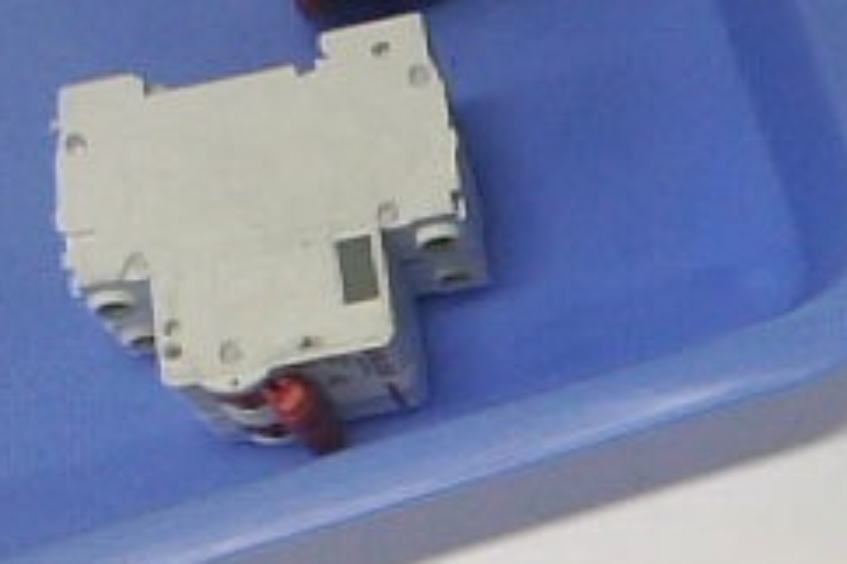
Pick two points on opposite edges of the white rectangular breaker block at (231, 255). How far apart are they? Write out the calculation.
Physical size ≈ 7.5 cm
Edges: (73, 289), (477, 203)
Size in pixels = √((477 − 73)² + (289 − 203)²) = 413 px
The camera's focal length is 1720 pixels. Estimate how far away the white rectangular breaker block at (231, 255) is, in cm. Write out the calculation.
Distance = focal length × physical size / size in pixels = 1720 × 7.5 / 413 = 31.2 cm
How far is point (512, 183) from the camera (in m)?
0.349
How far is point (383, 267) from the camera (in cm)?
31.0
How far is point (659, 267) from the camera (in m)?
0.340
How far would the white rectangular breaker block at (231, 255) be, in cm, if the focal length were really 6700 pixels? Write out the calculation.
Distance = focal length × physical size / size in pixels = 6700 × 7.5 / 413 = 121.7 cm
